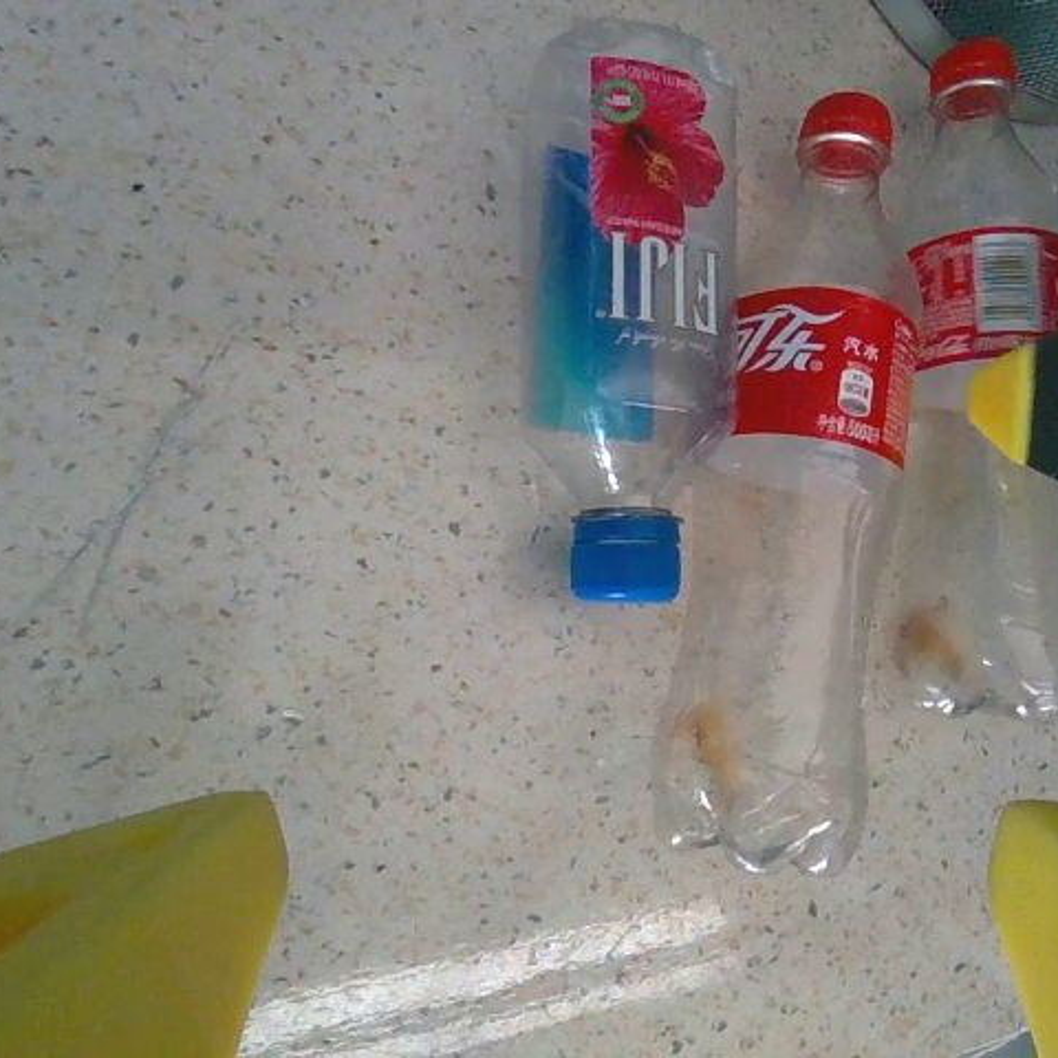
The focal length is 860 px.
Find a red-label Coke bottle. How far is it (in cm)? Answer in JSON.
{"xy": [799, 488], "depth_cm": 24.4}
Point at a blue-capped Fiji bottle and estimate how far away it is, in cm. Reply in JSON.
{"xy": [629, 285], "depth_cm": 22.0}
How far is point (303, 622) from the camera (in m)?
0.227
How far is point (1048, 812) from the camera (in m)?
0.083
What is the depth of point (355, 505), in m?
0.236
